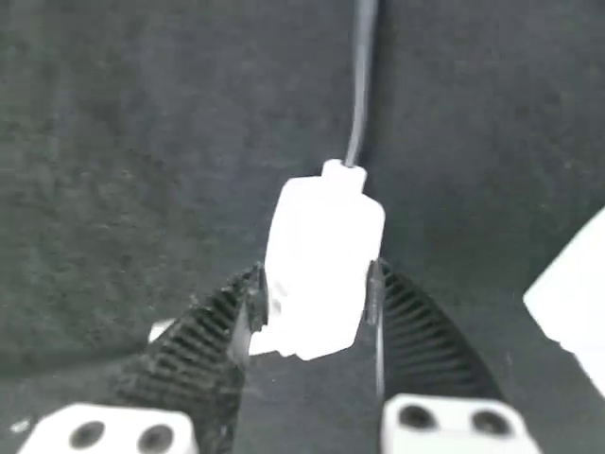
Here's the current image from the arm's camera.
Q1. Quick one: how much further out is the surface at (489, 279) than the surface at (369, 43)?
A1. about 3.2 cm

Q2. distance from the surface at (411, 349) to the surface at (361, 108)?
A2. about 6.7 cm

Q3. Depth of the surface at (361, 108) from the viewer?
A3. about 12.2 cm

